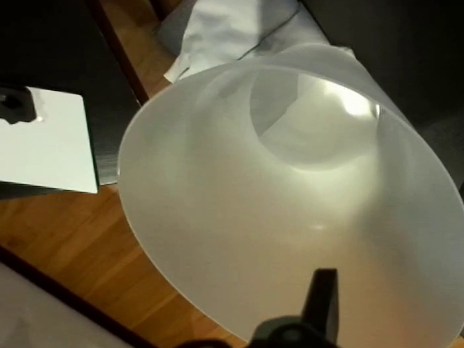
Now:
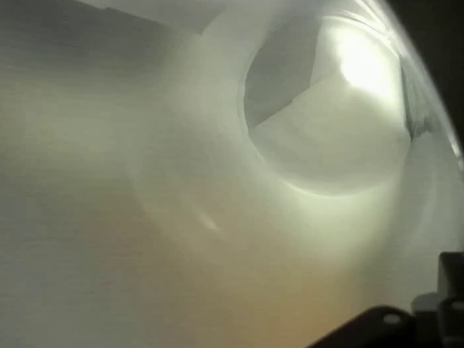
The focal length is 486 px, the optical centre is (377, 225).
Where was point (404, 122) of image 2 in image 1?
[369, 110]
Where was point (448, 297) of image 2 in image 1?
on the gripper
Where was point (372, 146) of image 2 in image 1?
[352, 133]
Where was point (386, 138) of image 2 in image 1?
[358, 123]
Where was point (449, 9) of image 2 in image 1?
[385, 26]
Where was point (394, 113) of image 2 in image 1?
[363, 107]
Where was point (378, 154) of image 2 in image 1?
[356, 137]
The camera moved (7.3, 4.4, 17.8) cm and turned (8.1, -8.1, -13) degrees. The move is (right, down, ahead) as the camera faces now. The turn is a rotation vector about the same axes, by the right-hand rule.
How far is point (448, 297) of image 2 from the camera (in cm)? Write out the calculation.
Same point in image 1: it moves with the camera, so can't triangulate
Estimated depth: about 13.4 cm
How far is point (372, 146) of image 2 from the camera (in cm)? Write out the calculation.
Same point in image 1: (352, 133)
Lens distortion: small
With the camera's turn undone = (352, 133) rotated by (-8.1, 8.1, 13) degrees = (434, 207)
Disparity in x = 434 - 372 = 62 px
Pixels from centre = 434 - 377 = 57 px
Depth = (focal length * move right - pixels from centre * move ahead) / disparity = (486 * 7.3 - 57 * 17.8) / 62 = (3547.8 - 1014.6) / 62 = 2533.2 / 62 = 40.9 cm
